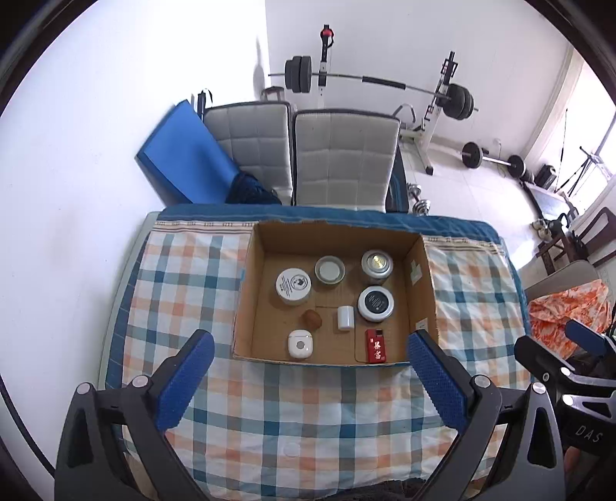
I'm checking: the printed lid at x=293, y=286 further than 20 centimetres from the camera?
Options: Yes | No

Yes

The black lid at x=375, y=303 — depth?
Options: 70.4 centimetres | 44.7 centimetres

44.7 centimetres

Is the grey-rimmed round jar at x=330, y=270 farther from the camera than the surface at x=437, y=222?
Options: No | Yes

No

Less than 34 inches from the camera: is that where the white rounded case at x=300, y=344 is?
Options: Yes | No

Yes

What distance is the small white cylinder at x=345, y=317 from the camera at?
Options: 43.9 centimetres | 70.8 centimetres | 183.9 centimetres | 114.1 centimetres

43.9 centimetres

